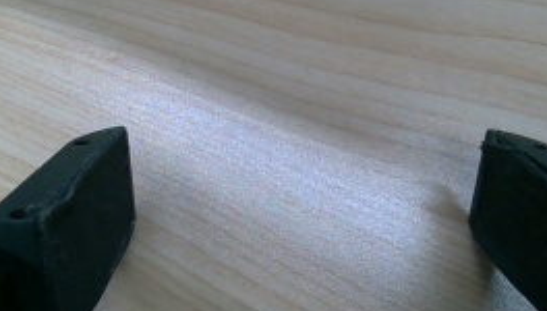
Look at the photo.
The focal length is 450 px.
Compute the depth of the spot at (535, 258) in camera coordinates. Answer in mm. 75 millimeters.
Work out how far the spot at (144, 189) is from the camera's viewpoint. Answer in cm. 10.7 centimeters.
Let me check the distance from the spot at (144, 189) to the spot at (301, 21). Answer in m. 0.065 meters.
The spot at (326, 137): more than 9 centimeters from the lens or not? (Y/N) Y.
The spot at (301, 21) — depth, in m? 0.130 meters.
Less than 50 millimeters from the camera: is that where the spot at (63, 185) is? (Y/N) N.
